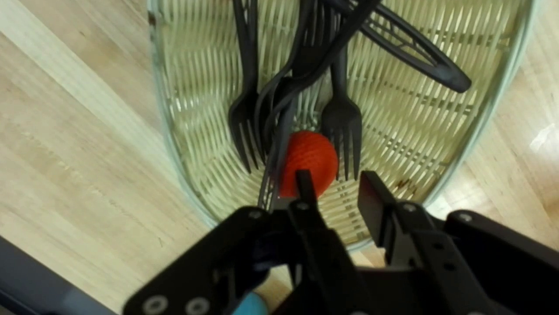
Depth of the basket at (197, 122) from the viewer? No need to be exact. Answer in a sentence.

Looking through the camera, the basket at (197, 122) is about 19 cm away.

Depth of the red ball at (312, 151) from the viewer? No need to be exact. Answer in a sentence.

Looking through the camera, the red ball at (312, 151) is about 18 cm away.

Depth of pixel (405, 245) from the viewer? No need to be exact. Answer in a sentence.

Looking through the camera, pixel (405, 245) is about 11 cm away.

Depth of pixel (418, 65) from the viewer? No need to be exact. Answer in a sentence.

Looking through the camera, pixel (418, 65) is about 15 cm away.

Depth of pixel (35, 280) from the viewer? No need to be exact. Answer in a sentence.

Looking through the camera, pixel (35, 280) is about 188 cm away.

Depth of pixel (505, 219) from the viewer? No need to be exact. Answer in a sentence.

Looking through the camera, pixel (505, 219) is about 25 cm away.

